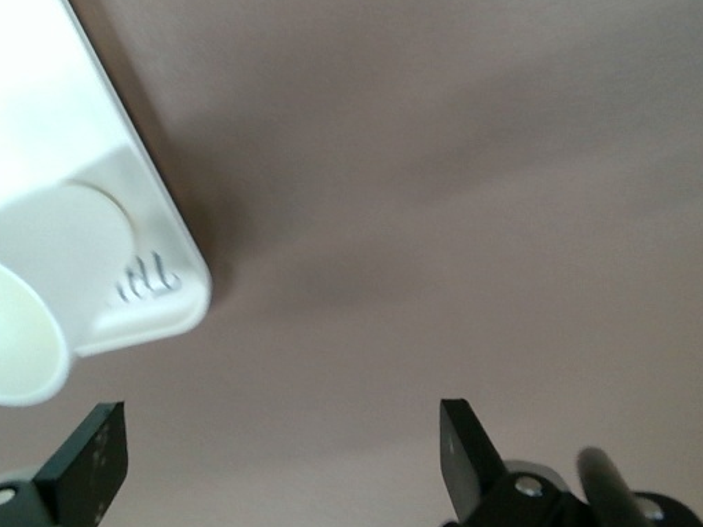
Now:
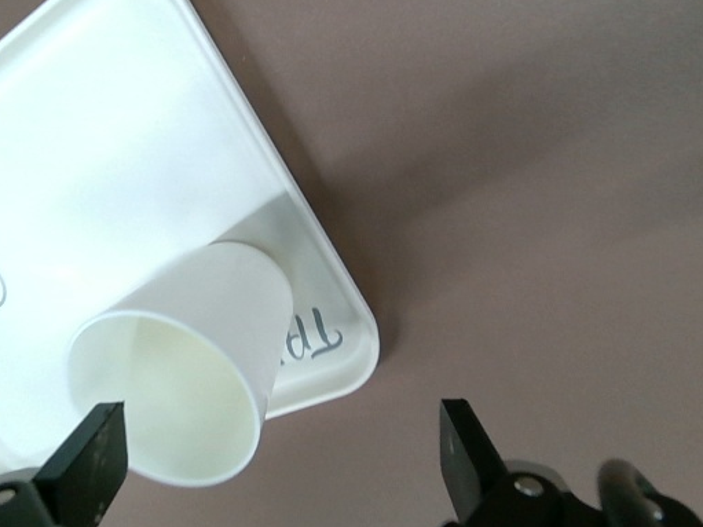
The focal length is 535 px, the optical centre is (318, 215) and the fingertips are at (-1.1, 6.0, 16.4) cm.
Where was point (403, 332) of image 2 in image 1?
[234, 282]
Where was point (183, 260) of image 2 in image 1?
[25, 200]
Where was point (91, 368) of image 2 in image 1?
out of view
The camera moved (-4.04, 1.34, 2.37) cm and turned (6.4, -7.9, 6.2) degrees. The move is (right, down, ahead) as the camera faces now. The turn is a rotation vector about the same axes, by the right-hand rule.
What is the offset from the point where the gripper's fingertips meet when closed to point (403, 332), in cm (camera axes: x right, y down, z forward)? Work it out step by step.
Match in image 1: (234, 282)
Lens distortion: small
Corrected for the turn = (234, 282) rotated by (-6.4, 7.9, -6.2) degrees = (318, 348)
Shift in x = 318 - 403 = -85 px
Pixels from centre = 318 - 318 = 0 px
Depth = (focal length · move right - pixels from centre · move ahead) / shift = (535 · (-4.04) - 0 · 2.37) / (-85) = (-2161.4 - 0) / (-85) = -2161.4 / (-85) = 25.4 cm
Right of the camera = (x - centre x) · depth / focal length = (403 - 318) · 25.4 / 535 = 4.0 cm
Down from the camera = (y - centre y) · depth / focal length = (332 - 215) · 25.4 / 535 = 5.6 cm
Offset = (right, down, depth) - fingertips = (4.0, 5.6, 25.4) - (-1.1, 6.0, 16.4) = (5.1, -0.4, 9.0) cm
Between the fingers? no
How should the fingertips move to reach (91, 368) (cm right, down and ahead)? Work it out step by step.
Match in image 1: out of view, so can't triangulate
Depth ≈ 20.0 cm
Right of the camera = (x - centre x) · depth / focal length = (91 - 318) · 20.0 / 535 = -8.5 cm
Down from the camera = (y - centre y) · depth / focal length = (368 - 215) · 20.0 / 535 = 5.7 cm
Offset = (right, down, depth) - fingertips = (-8.5, 5.7, 20.0) - (-1.1, 6.0, 16.4) = (-7.4, -0.3, 3.6) cm
Between the fingers? no
